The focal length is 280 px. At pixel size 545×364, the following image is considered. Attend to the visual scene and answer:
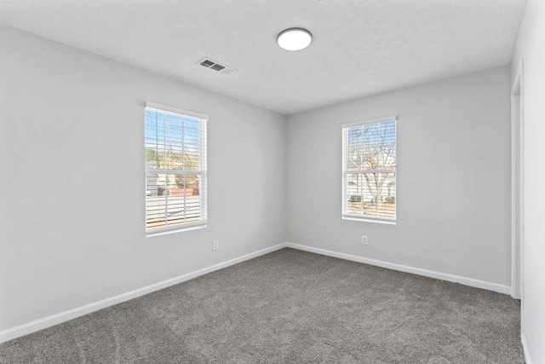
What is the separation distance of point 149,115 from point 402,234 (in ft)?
11.6

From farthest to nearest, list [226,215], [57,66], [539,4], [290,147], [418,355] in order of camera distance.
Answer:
1. [290,147]
2. [226,215]
3. [57,66]
4. [418,355]
5. [539,4]

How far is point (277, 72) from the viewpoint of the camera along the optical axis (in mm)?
3146

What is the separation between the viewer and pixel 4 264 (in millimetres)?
2168

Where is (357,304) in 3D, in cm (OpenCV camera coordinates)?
(84, 122, 274)

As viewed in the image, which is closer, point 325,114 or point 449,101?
point 449,101

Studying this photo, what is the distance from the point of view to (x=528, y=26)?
6.17ft

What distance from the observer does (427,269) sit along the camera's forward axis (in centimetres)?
349

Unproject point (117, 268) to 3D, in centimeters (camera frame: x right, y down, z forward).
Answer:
(-159, 89, 283)

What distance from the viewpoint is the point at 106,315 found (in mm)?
2535

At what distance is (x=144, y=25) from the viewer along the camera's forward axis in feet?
7.24

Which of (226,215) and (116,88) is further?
(226,215)

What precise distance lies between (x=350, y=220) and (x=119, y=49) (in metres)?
3.60

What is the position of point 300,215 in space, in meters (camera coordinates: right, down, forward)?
(0.49, 0.59, 4.87)

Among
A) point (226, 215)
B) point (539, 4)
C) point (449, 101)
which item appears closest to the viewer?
point (539, 4)

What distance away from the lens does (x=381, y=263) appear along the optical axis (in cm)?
390

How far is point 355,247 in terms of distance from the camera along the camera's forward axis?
13.7 feet

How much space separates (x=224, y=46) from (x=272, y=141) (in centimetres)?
233

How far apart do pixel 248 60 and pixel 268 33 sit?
550 millimetres

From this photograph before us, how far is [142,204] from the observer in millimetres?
3033

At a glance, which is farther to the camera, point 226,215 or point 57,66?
point 226,215

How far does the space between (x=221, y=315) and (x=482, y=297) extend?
2.66m

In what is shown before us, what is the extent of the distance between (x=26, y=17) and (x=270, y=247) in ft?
13.1
